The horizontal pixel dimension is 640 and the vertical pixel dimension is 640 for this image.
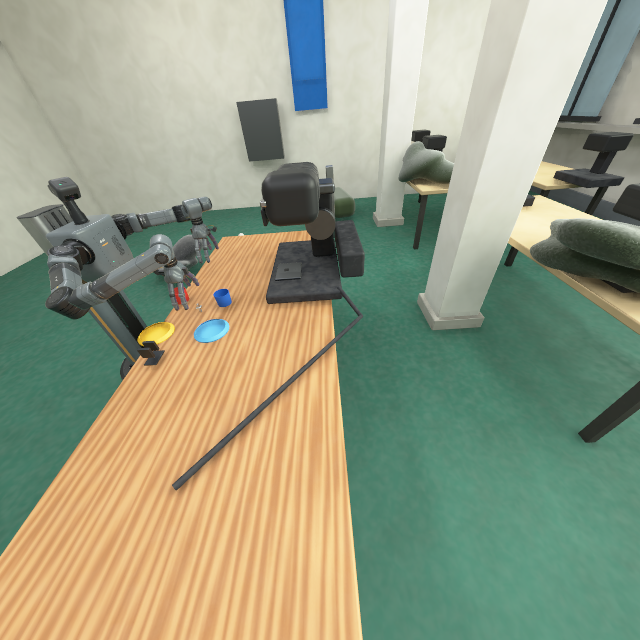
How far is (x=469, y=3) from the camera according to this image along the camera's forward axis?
155.85 inches

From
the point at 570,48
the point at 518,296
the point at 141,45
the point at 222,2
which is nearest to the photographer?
the point at 570,48

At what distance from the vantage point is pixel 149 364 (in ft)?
3.846

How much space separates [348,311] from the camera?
2.637 m

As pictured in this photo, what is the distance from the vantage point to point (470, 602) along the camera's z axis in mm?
1075

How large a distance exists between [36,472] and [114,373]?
779 mm

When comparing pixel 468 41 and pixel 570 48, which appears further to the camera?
pixel 468 41

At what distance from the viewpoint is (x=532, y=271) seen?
9.705 feet

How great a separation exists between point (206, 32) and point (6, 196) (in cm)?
411.2

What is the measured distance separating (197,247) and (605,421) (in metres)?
2.435

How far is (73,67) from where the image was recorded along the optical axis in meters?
4.324

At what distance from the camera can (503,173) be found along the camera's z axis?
156.0cm

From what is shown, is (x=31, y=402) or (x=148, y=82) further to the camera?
(x=148, y=82)

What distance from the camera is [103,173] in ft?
17.483

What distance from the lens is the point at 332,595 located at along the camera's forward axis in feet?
1.926

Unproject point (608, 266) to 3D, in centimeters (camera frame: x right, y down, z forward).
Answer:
(149.0, -27.6, 132.3)

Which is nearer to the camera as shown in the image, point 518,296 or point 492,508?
point 492,508

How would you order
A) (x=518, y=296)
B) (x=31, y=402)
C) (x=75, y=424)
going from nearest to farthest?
1. (x=75, y=424)
2. (x=31, y=402)
3. (x=518, y=296)

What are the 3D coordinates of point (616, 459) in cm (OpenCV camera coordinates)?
(166.6, 78.4, 143.9)

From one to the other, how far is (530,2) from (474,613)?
2624mm

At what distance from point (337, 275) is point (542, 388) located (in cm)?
166.6

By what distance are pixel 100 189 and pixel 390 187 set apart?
607.3cm

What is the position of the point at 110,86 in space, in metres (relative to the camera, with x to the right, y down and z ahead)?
(-3.667, -4.087, 4.483)
